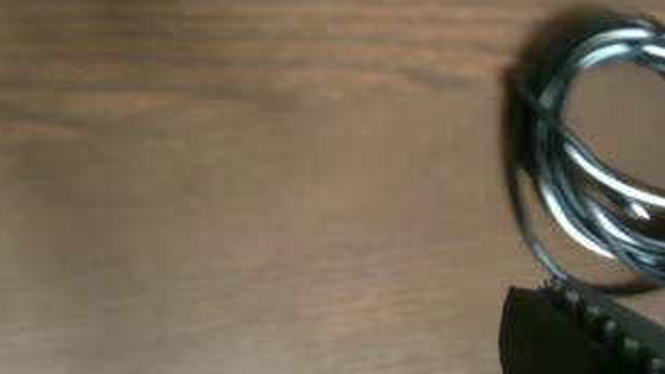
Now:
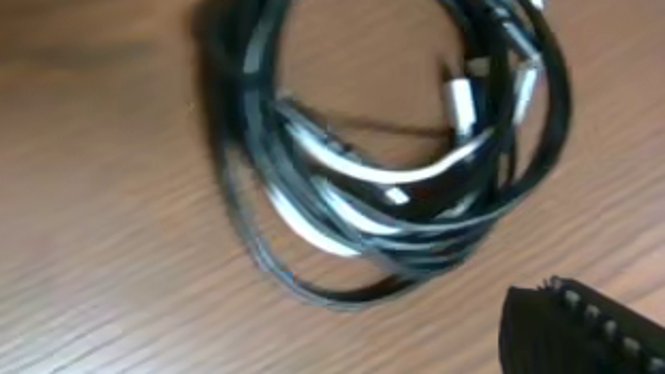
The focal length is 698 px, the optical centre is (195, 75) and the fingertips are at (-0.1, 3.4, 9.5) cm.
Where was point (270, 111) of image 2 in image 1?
[554, 133]
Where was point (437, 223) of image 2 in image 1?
out of view
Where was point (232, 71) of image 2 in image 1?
[531, 101]
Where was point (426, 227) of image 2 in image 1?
[663, 244]
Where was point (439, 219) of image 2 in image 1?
out of view
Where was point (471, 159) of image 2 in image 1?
out of view
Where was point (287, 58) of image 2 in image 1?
[569, 113]
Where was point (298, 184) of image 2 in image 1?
[567, 190]
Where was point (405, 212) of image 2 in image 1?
[646, 230]
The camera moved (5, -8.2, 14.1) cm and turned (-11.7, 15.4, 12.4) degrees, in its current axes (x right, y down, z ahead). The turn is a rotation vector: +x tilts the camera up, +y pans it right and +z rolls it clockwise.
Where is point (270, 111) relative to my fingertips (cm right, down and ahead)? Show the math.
Match in image 1: (554, 133)
Lens distortion: small
Corrected for the turn = (554, 133) rotated by (11.7, -15.4, -12.4) degrees = (334, -62)
Shift in y = -62 - 111 = -173 px
Pixels from centre = -62 - 75 = -137 px
Depth = (focal length * move down - pixels from centre * move ahead) / shift = (698 * (-8.2) - (-137) * 14.1) / (-173) = (-5723.6 - (-1931.7)) / (-173) = -3791.9 / (-173) = 21.9 cm
Right of the camera = (x - centre x) * depth / focal length = (270 - 195) * 21.9 / 698 = 2.4 cm
Down from the camera = (y - centre y) * depth / focal length = (111 - 75) * 21.9 / 698 = 1.1 cm
Offset = (right, down, depth) - fingertips = (2.4, 1.1, 21.9) - (-0.1, 3.4, 9.5) = (2.5, -2.3, 12.4) cm
If I closed now, would that point be between the fingertips? no
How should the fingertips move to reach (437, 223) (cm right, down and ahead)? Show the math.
Match in image 1: out of view, so can't triangulate
Depth ~ 23.3 cm
Right of the camera = (x - centre x) * depth / focal length = (437 - 195) * 23.3 / 698 = 8.1 cm
Down from the camera = (y - centre y) * depth / focal length = (223 - 75) * 23.3 / 698 = 4.9 cm
Offset = (right, down, depth) - fingertips = (8.1, 4.9, 23.3) - (-0.1, 3.4, 9.5) = (8.2, 1.5, 13.8) cm
If I closed now, would that point be between the fingertips? no
